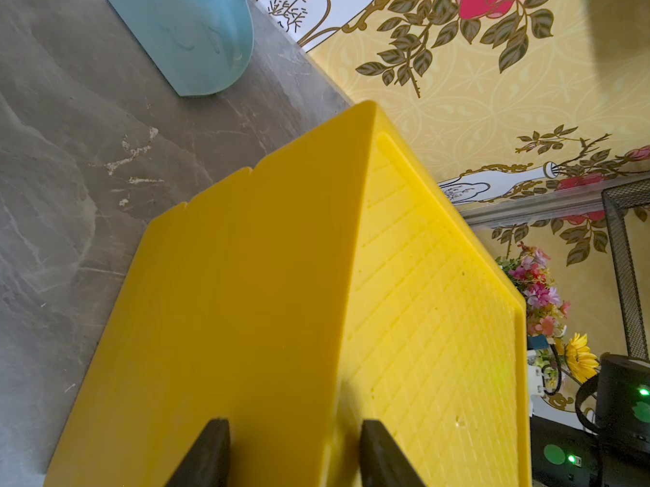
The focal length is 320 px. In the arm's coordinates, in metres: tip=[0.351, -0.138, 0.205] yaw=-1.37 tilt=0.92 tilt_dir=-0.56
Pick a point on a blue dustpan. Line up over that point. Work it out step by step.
Blue dustpan: pixel (184, 15)
Going straight down, the gripper lands at: (288, 439)
Gap right in the image ≈ 0.046 m (measured in the arm's xy plane; from this camera angle, the point appears left of the landing spot)
Gap up in the image ≈ 0.300 m
Image right, in the arm's axes = (cos(yaw), sin(yaw)) = (cos(-1.37), sin(-1.37)) = (0.199, -0.980)
Image up, in the arm's axes = (-sin(yaw), cos(yaw)) = (0.980, 0.199)
Move = gap right × image right + gap up × image up = 0.046 × (0.199, -0.980) + 0.300 × (0.980, 0.199) = (0.303, 0.015) m
New position = tip + move = (0.351, -0.138) + (0.303, 0.015) = (0.654, -0.123) m
Distance to move = √(0.303² + 0.015²) = 0.303 m
Already lined up (within 0.02 m)? 0.303 ≥ 0.02, so no
